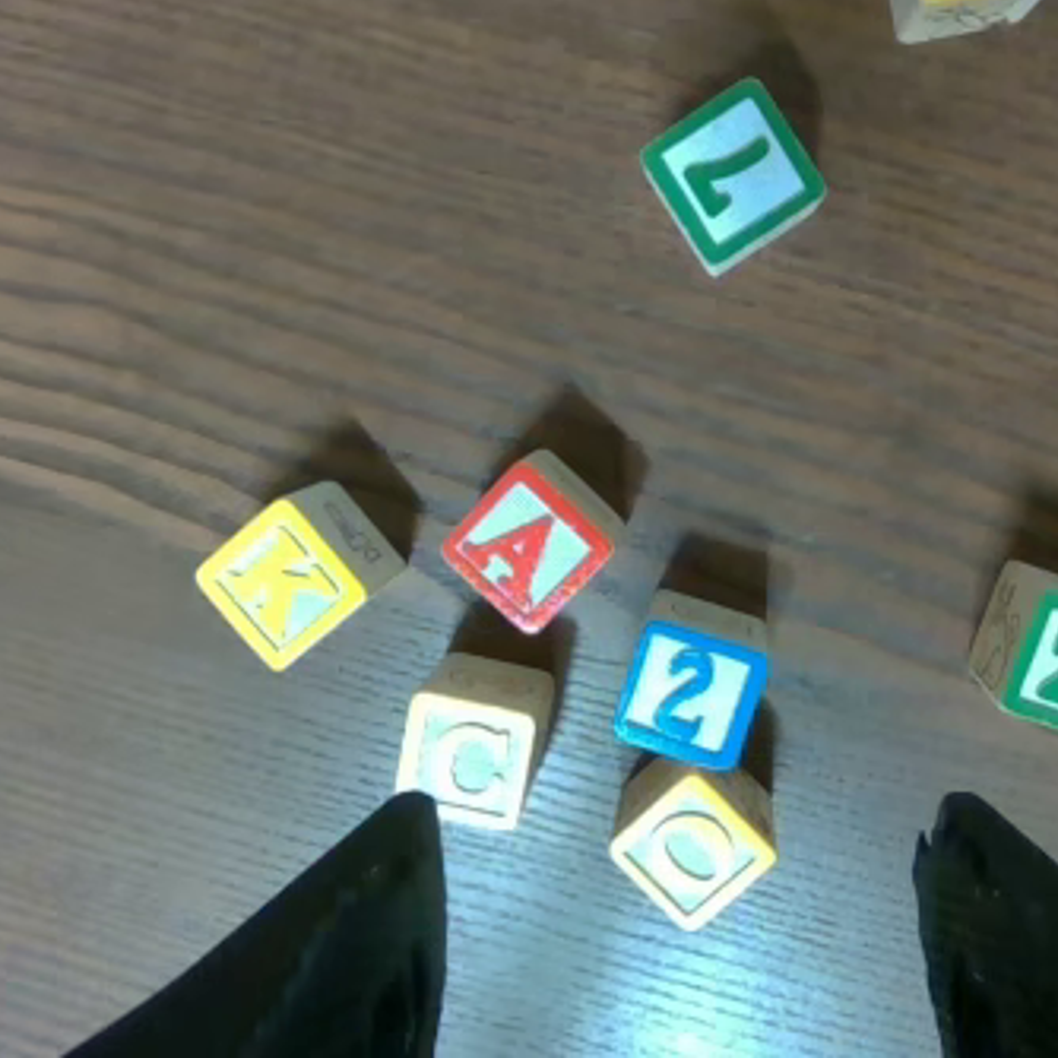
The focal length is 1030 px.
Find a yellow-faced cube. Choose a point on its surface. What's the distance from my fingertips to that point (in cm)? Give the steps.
Where the fingertips would meet: at (662, 853), depth: about 9.5 cm
Yellow-faced cube: at (698, 837), depth: about 23.9 cm
Ahead = object depth - fingertip depth = 23.9 - 9.5 = 14.4 cm
Right of the fingertips: about 0.7 cm
Down from the fingertips: about 4.7 cm
Distance = sqrt(ahead^2 + right^2 + down^2) = sqrt(14.4^2 + 0.7^2 + 4.7^2) = 15.2 cm
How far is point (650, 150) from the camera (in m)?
0.22
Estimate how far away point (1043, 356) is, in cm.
24.9
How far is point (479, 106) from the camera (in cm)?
24.7
